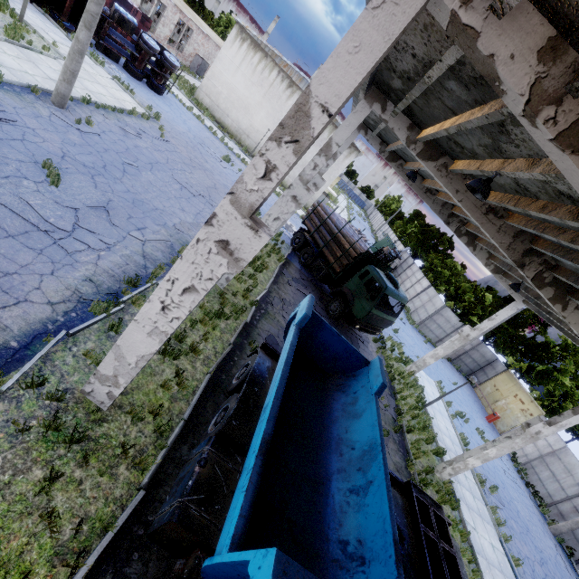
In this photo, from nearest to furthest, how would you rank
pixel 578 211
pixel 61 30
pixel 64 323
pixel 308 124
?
pixel 308 124
pixel 578 211
pixel 64 323
pixel 61 30

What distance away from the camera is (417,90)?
205 inches

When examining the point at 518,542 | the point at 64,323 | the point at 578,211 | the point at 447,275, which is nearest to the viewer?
the point at 578,211

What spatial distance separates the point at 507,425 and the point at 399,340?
13.1m

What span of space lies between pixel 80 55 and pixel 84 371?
11991 millimetres

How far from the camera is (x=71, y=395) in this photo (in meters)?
5.41

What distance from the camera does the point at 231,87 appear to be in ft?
94.9

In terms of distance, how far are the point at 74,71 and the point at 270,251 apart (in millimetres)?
10688

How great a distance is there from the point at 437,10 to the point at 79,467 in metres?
7.70

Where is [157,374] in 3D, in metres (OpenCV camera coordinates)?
(-3.13, 2.01, 6.89)

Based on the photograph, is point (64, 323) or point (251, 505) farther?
point (64, 323)

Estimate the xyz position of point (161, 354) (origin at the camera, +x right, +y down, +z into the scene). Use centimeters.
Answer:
(-322, 163, 728)

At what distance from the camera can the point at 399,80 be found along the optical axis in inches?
250

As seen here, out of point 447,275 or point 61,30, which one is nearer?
point 61,30

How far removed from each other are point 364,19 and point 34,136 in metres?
11.6

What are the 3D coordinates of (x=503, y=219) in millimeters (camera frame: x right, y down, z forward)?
(6270, -2055, 8484)

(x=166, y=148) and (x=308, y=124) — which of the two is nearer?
(x=308, y=124)

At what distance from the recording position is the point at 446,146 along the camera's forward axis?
775 centimetres

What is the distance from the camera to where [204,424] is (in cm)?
686

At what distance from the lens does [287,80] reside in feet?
91.6

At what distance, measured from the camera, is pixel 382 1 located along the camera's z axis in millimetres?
2633

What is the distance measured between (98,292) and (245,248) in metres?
5.45

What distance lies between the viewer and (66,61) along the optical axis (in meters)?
10.8
